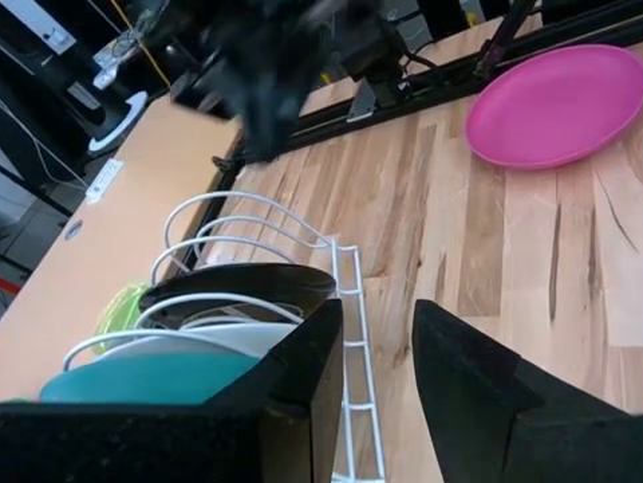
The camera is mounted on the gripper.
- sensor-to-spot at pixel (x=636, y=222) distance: 399 mm.
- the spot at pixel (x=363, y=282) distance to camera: 544 mm.
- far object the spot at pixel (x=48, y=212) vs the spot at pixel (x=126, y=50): The spot at pixel (x=48, y=212).
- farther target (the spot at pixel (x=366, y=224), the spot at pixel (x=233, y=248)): The spot at pixel (x=233, y=248).
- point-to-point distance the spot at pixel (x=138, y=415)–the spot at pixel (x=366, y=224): 575 mm.
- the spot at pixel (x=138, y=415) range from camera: 35 mm.
